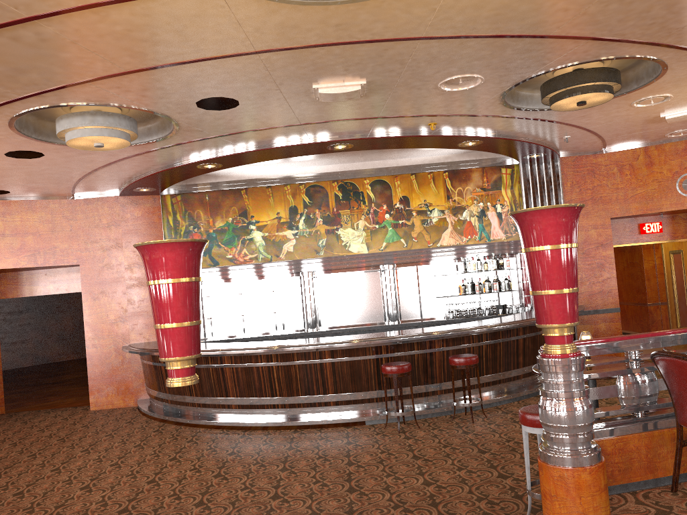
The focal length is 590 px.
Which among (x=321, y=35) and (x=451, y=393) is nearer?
(x=321, y=35)

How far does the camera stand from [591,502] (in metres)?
2.94

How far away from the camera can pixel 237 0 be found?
12.6 feet

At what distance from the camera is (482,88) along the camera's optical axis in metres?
6.11

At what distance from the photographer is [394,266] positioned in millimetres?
10375

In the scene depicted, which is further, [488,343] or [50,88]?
[488,343]

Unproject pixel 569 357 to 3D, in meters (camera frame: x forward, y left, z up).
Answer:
(3.02, -1.15, -0.46)

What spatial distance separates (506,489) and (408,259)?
594cm

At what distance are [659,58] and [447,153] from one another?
476cm

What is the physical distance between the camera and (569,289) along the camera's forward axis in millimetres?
3019

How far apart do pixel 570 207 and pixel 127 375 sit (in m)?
8.71

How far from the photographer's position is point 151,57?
4.61 meters

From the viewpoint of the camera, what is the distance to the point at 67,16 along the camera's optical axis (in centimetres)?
384

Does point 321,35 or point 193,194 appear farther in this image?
point 193,194

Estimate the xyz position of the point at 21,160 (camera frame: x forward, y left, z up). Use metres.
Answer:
(7.38, 3.99, 1.31)

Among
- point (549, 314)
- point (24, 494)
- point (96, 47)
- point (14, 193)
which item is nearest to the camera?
point (549, 314)

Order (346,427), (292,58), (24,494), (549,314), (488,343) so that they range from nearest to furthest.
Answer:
(549,314), (292,58), (24,494), (346,427), (488,343)

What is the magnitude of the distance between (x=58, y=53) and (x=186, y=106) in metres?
1.56

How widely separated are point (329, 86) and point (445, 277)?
564 centimetres

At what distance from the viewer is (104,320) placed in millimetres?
9985

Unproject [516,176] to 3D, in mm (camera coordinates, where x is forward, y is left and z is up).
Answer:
(10392, -3030, 1568)

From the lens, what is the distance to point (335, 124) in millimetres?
6989

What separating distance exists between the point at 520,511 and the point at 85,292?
8.14 metres
